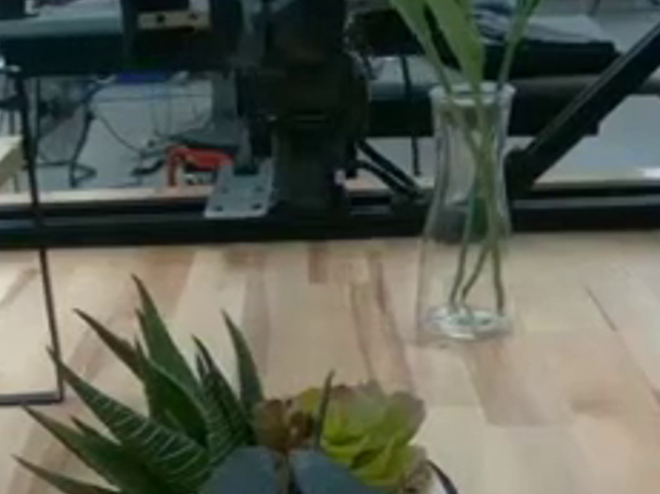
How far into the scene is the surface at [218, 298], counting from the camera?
Approx. 66.9 cm.

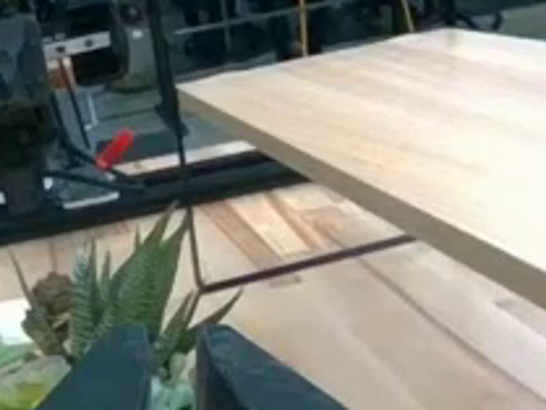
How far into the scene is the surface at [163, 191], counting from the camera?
Approx. 76.2 cm.

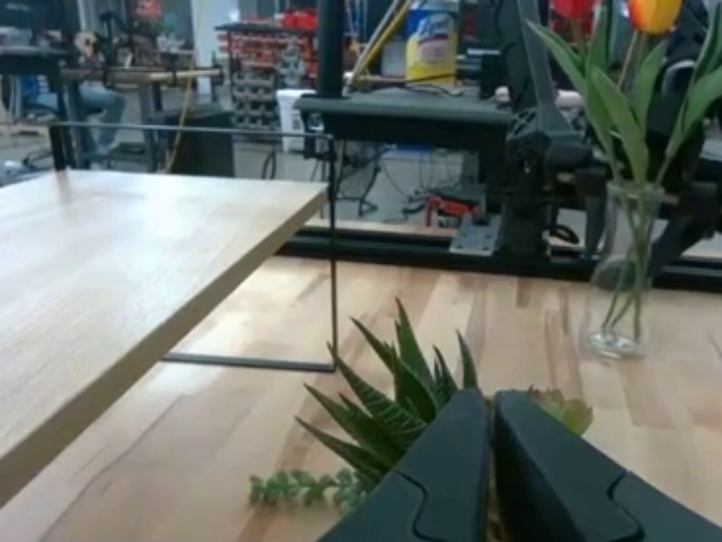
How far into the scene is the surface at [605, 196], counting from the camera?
Approx. 53.2 cm.

